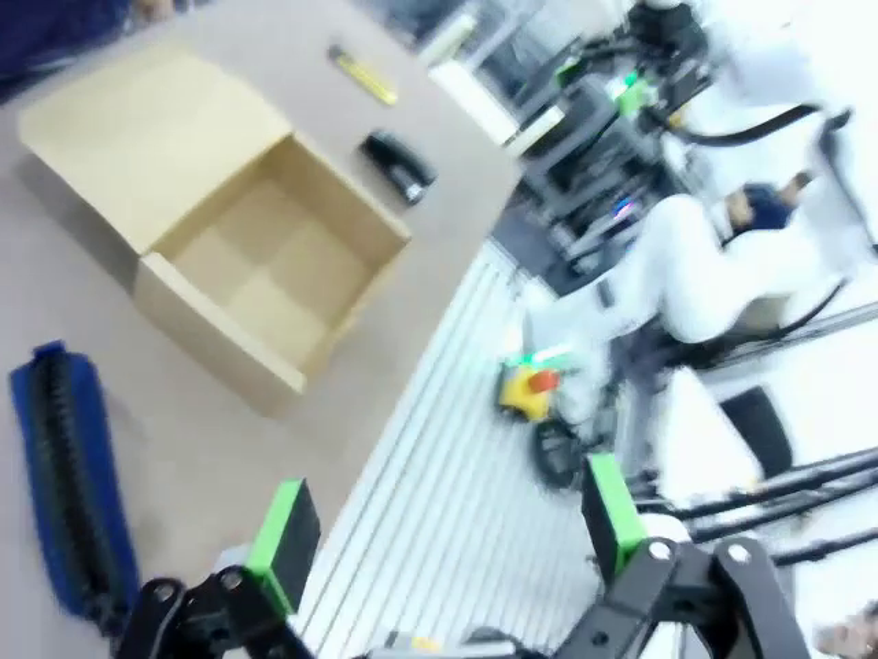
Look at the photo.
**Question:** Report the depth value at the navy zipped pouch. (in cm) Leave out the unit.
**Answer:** 25.5

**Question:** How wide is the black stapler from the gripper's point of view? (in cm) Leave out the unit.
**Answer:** 5.3

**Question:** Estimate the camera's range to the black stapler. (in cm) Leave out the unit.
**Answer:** 67.7

